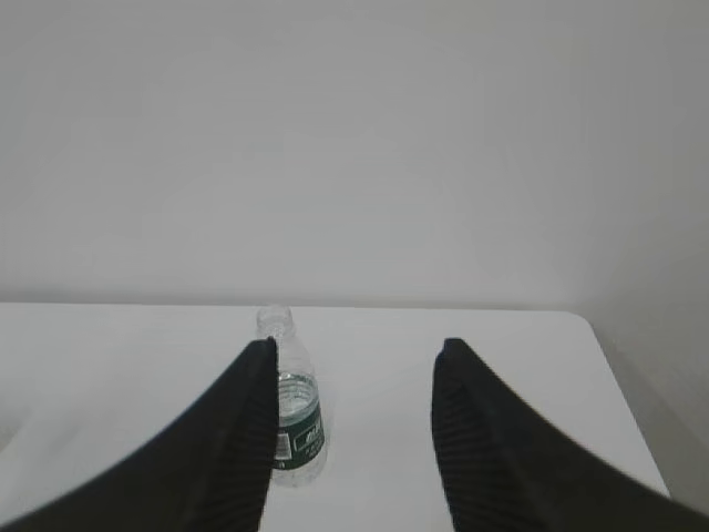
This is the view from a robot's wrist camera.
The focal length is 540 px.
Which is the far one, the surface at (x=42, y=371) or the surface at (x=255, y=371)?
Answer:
My answer is the surface at (x=42, y=371).
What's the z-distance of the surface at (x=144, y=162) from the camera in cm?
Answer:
Its depth is about 67.9 cm.
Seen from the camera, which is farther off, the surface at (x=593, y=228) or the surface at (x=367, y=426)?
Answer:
The surface at (x=593, y=228) lies farther out.
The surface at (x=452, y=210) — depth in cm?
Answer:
The surface at (x=452, y=210) sits about 66.9 cm away.
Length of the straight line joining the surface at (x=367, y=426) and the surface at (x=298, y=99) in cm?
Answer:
I get 36.3 cm.
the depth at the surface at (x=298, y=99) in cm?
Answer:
Around 61.4 cm.
